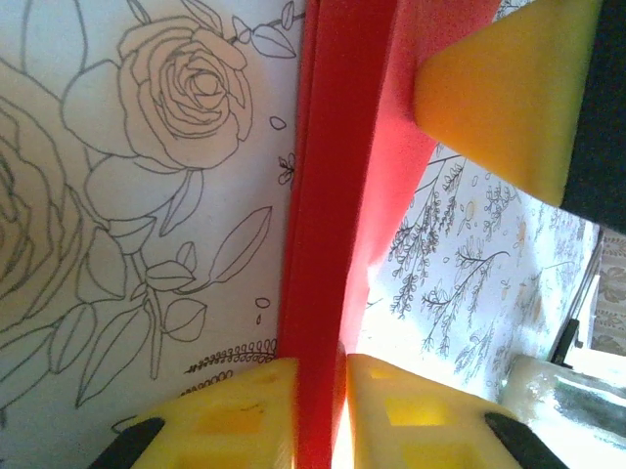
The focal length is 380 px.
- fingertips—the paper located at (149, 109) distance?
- About 2.7 in
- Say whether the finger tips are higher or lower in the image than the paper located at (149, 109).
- Lower
